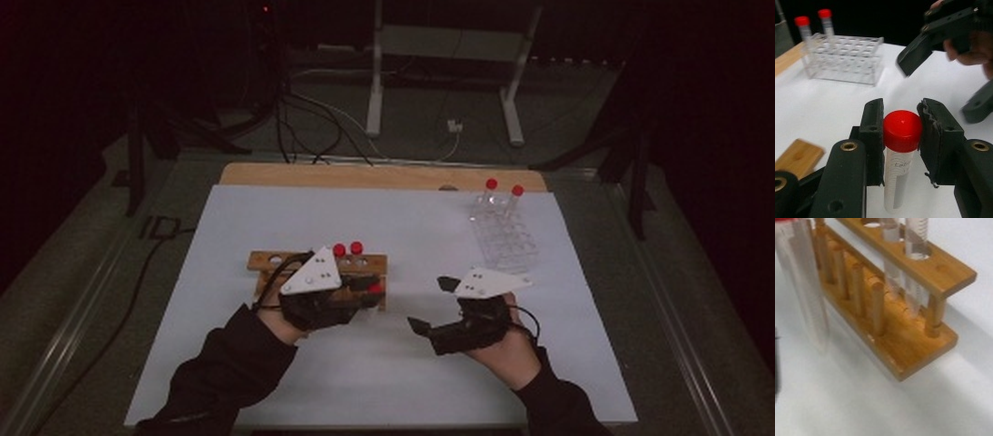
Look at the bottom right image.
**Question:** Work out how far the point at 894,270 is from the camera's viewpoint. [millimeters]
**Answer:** 268mm or so.

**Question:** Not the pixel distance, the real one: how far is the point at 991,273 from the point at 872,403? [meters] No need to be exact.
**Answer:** The distance is about 0.21m.

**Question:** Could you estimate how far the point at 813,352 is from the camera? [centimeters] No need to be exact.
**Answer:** It's roughly 27cm from the lens.

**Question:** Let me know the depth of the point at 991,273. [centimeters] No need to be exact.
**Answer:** Its depth is about 35cm.

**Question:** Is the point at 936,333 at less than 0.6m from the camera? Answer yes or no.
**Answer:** yes

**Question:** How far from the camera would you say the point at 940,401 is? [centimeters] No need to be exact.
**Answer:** The depth is 24cm.

